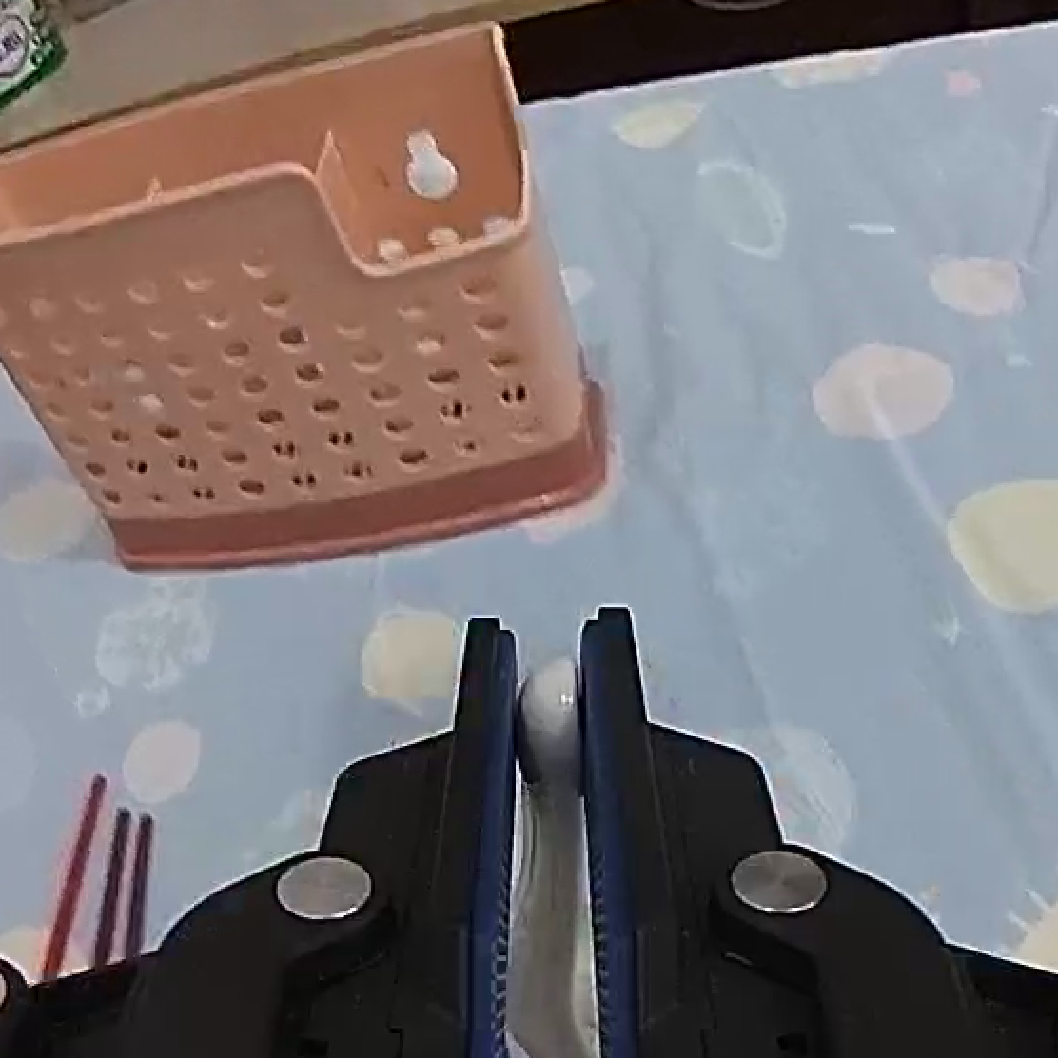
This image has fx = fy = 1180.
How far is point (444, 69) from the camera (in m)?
0.35
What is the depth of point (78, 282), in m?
0.33
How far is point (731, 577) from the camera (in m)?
0.34
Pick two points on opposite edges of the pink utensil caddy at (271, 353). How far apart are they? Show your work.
Physical size ≈ 16.2 cm
Edges: (203, 91), (326, 559)
Size in pixels = √((326 - 203)² + (559 - 91)²) = 484 px
